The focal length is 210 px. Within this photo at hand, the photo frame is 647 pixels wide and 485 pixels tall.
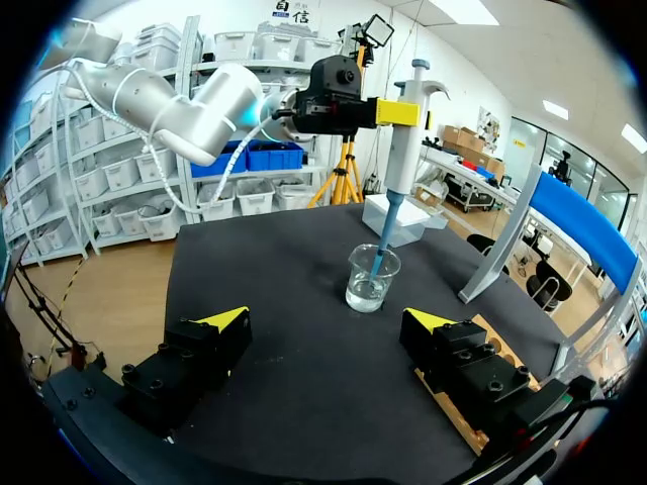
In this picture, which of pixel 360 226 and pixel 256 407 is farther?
pixel 360 226

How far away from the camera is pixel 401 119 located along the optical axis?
165mm

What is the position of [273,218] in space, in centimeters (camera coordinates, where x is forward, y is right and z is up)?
(48.8, -12.7, 4.0)

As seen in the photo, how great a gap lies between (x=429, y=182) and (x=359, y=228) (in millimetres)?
3011

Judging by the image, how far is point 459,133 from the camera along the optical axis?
2.40 meters

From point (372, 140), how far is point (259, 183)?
55.69 inches

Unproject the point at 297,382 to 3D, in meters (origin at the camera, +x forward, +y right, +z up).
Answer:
(0.199, -0.034, -0.167)

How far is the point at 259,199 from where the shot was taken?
1.60 m

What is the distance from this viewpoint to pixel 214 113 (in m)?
0.25

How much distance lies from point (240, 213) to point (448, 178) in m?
2.99

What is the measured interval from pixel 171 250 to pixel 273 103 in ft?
5.31

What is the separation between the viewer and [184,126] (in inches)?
9.12

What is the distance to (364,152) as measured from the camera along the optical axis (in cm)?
239.2

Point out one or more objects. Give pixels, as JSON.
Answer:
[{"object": "beaker", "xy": [373, 278]}]

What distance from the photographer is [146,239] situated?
139.3 centimetres

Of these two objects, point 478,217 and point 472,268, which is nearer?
point 472,268

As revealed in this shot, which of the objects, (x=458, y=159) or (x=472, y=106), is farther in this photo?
(x=472, y=106)

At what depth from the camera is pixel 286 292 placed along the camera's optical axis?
314mm
